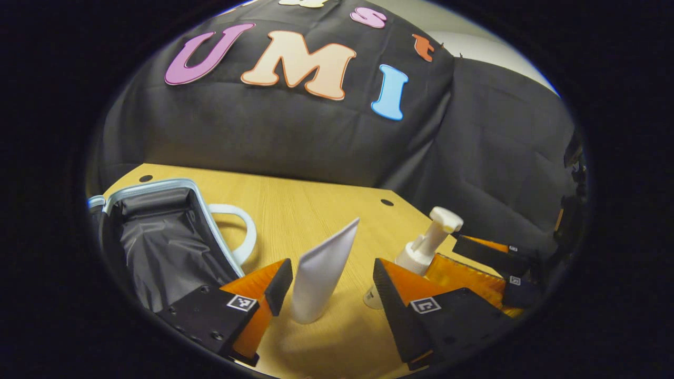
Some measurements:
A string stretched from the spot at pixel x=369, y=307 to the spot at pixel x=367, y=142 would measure 56.8 centimeters.
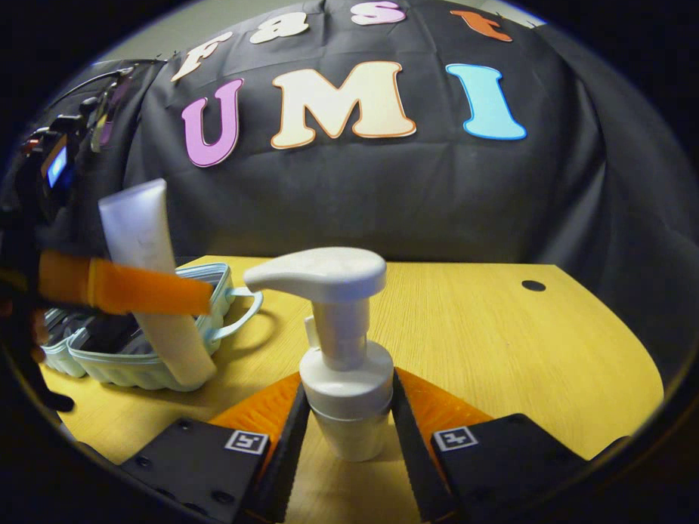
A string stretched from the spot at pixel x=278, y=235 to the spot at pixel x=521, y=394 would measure 68.0 centimeters.
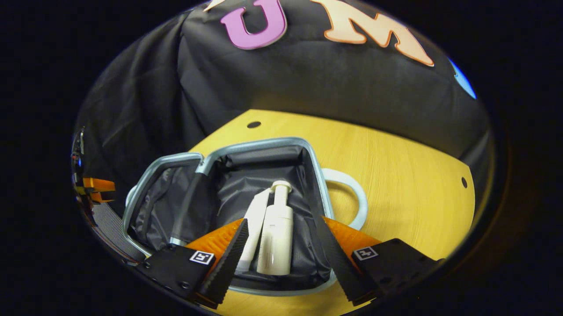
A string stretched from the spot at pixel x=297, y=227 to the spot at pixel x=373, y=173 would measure 24.6 centimeters.
